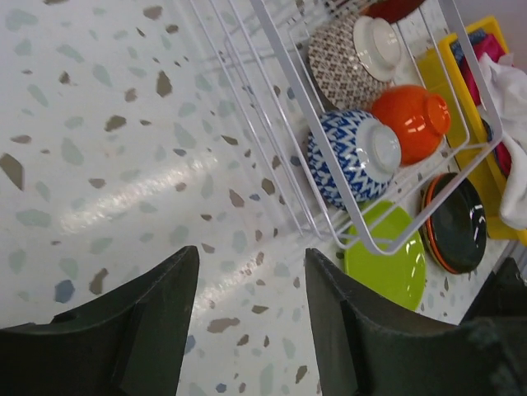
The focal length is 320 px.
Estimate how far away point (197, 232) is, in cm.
28.6
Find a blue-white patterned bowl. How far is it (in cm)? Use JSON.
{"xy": [366, 148], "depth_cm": 31.8}
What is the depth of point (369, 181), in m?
0.324
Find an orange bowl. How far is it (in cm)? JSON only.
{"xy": [414, 111], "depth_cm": 38.2}
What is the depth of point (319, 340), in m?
0.110
